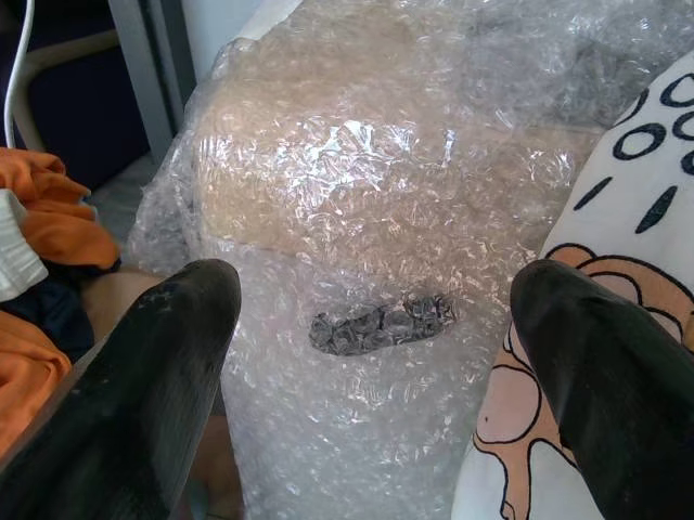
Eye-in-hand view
the cloth at (624, 217) camera depth ... 4.5 inches
relative depth the surface at (375, 421) wrt the surface at (653, 102) ... 2.3 inches
the surface at (607, 385)-the surface at (543, 313) closer to camera ... The surface at (607, 385)
range to the surface at (633, 479) ... 2.5 inches
sensor-to-surface at (241, 138) distance ... 6.0 inches
the surface at (375, 251) to the cloth at (624, 217) straight line ... 2.8 inches
the surface at (375, 421) distance from the surface at (241, 138) ... 4.7 inches
